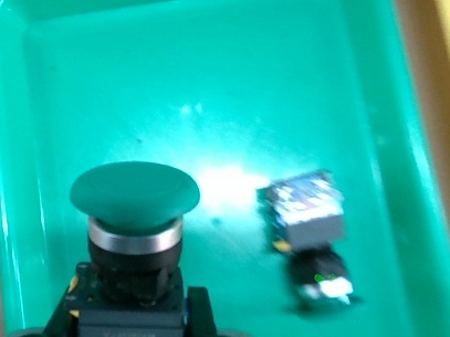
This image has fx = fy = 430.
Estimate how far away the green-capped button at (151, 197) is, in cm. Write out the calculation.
Physical size ≈ 3.8 cm
Endpoints: (71, 197), (199, 197)
Size in the image = 199 − 71 = 128 px
Depth = focal length × physical size / size in the image = 430 × 3.8 / 128 = 12.8 cm
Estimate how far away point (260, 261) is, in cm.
26.3
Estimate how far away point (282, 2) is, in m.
0.286
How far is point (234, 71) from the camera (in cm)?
27.9
